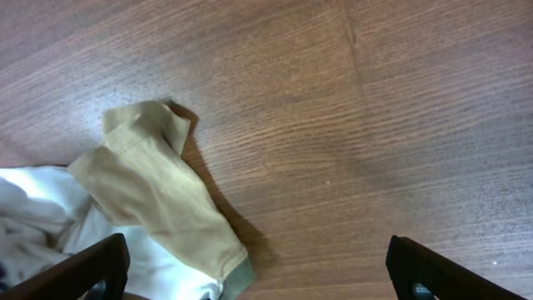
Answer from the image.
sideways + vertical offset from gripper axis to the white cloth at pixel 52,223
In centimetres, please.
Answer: left by 19.3, down by 9.1
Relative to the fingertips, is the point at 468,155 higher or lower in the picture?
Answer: Higher
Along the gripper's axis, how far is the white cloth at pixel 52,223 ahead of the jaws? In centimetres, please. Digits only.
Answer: 12.0
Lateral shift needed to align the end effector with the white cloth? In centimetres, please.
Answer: left by 19.3
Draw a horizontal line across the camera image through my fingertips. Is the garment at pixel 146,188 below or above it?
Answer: Above
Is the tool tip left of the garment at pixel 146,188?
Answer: No
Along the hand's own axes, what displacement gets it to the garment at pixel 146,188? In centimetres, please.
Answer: left by 8.9, down by 4.1, forward by 10.1
